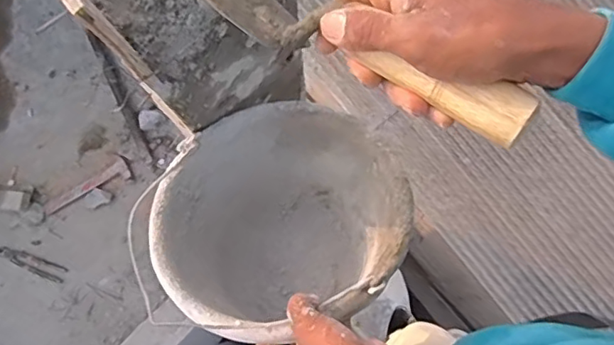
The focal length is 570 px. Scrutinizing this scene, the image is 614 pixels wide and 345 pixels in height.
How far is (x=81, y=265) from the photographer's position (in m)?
1.584

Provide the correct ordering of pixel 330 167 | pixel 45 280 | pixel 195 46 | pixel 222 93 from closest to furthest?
pixel 195 46
pixel 222 93
pixel 330 167
pixel 45 280

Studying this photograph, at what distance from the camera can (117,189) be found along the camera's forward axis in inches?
64.29

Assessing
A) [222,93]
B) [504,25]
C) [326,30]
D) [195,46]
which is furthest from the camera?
[222,93]

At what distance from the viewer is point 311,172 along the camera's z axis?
669 millimetres

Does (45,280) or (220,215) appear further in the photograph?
(45,280)

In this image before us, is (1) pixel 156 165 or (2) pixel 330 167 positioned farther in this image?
(1) pixel 156 165

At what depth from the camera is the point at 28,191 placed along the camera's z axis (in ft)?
5.302

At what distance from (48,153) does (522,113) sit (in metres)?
1.625

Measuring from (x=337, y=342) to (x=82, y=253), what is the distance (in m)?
1.355

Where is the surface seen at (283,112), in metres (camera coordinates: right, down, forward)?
(-0.024, -0.062, 0.590)

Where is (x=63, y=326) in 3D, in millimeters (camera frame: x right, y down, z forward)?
(-674, 428, 1557)

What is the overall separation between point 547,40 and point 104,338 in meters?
1.506

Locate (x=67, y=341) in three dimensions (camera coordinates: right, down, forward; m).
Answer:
(-0.660, 0.464, 1.545)

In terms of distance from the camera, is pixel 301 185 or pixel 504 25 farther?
pixel 301 185

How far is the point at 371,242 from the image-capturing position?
60.8 centimetres

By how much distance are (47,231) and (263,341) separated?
1331 millimetres

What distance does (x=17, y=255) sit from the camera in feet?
5.232

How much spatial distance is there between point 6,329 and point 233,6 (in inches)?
60.38

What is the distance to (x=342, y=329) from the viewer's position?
428 millimetres

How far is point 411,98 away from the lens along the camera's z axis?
1.093 ft

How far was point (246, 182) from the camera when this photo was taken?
69.6 centimetres

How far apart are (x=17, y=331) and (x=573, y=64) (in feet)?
5.421
